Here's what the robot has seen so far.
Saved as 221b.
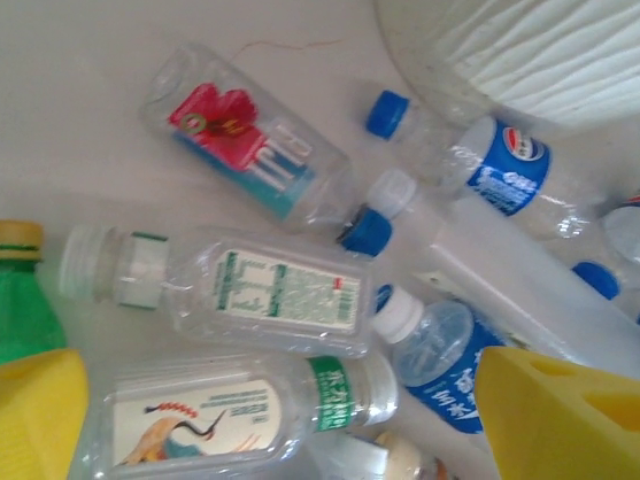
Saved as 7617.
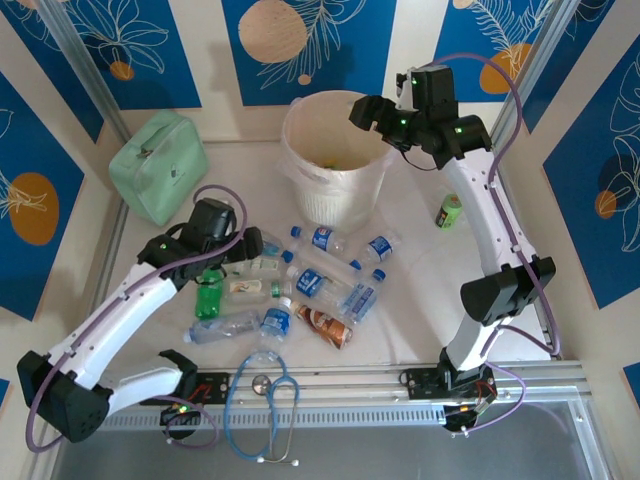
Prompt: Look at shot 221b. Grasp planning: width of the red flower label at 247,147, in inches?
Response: 1.9 inches

